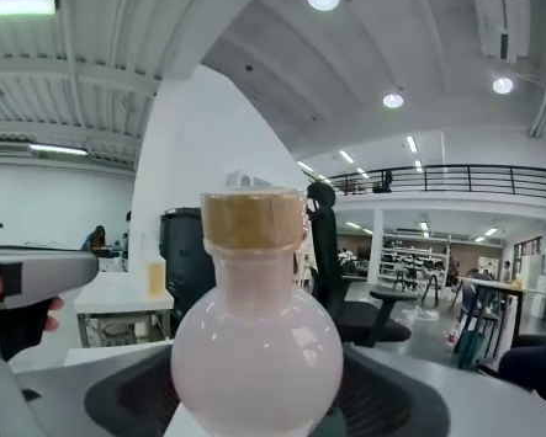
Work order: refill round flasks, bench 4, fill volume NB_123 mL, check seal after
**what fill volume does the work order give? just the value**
NB_123 mL

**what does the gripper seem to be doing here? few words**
Handling a round-bodied bottle

**If you measured from the camera, would the point at 147,148 or the round pale pink bottle at 258,358 be closer? Reply in plain English.**
Looking at the point at 147,148 and the round pale pink bottle at 258,358, the camera sits closer to the round pale pink bottle at 258,358.

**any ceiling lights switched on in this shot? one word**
Yes

**How far would I have to move to get from the round pale pink bottle at 258,358 to the cork stopper at 252,220 in a straight line? Measure in m. Reply in plain English.**
Taking depth into account, the round pale pink bottle at 258,358 and the cork stopper at 252,220 are 0.04 meters apart.

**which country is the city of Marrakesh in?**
Marrakesh is in Morocco.

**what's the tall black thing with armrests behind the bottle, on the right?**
It's a black office chair with a headrest.

**From this vantage point, how far off is the cork stopper at 252,220? Measure in m. Reply in plain English.**
The cork stopper at 252,220 sits 0.05 meters from the camera.

